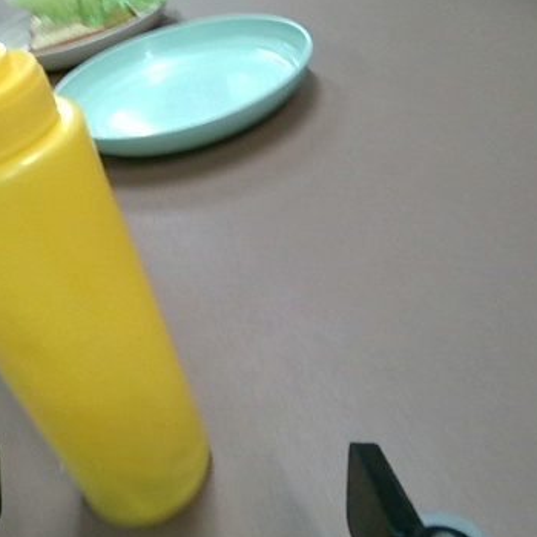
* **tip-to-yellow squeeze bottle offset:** 3 centimeters left, 7 centimeters up, 4 centimeters back
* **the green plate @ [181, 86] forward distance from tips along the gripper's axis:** 31 centimeters
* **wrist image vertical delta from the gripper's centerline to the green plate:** 14 centimeters up
